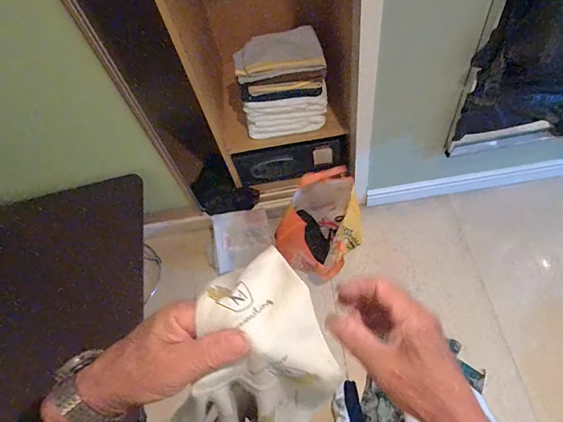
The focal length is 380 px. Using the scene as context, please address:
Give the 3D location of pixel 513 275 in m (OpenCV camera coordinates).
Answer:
(0.799, 0.221, 1.305)

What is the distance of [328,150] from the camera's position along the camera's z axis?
4.871 feet

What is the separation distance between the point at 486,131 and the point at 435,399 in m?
1.191

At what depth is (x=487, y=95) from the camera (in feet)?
3.655

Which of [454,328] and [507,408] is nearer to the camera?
[507,408]

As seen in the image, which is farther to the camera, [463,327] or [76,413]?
[463,327]

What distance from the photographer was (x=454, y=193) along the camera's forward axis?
5.101 feet

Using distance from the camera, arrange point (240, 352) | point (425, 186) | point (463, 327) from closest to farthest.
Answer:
point (240, 352) < point (463, 327) < point (425, 186)

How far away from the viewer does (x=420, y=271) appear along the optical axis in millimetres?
1449

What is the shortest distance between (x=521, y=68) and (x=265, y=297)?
1.090 meters

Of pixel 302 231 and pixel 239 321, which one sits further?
pixel 302 231

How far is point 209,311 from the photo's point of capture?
0.998 feet

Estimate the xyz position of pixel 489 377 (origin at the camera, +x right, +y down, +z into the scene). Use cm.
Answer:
(66.4, 53.2, 121.2)

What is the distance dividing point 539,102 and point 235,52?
3.180 feet

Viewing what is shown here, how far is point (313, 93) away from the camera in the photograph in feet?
4.257

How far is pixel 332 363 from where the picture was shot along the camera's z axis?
0.336m

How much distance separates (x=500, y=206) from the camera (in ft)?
4.844

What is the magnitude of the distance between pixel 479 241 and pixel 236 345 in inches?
53.65

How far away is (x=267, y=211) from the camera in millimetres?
1588

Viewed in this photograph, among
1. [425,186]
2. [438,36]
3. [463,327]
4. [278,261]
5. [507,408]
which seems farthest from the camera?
[425,186]

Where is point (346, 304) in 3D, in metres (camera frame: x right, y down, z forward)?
(0.067, 0.097, 0.393)

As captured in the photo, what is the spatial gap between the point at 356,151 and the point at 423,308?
103.5 centimetres

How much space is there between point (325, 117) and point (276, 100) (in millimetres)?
191
